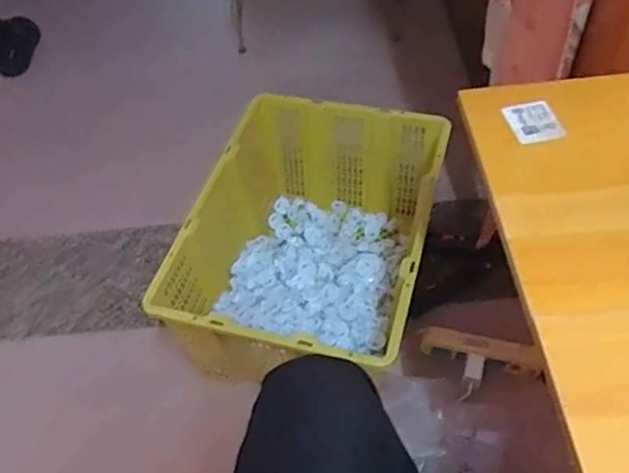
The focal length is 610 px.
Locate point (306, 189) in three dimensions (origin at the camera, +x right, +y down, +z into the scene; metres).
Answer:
(-0.017, -0.096, 1.225)

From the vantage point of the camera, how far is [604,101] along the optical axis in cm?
63.9

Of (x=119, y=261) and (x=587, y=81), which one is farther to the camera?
(x=119, y=261)

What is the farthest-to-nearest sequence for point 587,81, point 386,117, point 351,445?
point 386,117 → point 587,81 → point 351,445

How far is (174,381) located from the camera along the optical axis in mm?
1076

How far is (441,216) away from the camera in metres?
1.141

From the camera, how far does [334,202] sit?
1215 mm

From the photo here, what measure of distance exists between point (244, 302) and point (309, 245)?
0.173m

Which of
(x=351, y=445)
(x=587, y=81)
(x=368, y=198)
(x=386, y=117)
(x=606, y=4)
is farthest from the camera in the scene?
(x=368, y=198)

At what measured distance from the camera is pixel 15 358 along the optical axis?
1.095 metres

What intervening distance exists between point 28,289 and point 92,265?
128 mm

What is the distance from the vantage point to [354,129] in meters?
1.098

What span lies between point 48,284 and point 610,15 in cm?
104.6

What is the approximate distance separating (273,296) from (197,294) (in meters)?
0.127

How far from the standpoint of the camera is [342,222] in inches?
47.64

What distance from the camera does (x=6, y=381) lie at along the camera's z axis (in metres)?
1.083

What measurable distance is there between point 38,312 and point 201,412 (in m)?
0.366

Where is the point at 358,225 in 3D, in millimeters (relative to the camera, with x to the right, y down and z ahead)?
(87, -21, 1201)

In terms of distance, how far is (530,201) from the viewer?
1.893 feet

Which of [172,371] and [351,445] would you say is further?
[172,371]

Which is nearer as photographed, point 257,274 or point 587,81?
point 587,81

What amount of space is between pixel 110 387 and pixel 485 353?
63.8 centimetres

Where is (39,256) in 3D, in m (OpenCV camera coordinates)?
(-0.550, 0.040, 1.215)
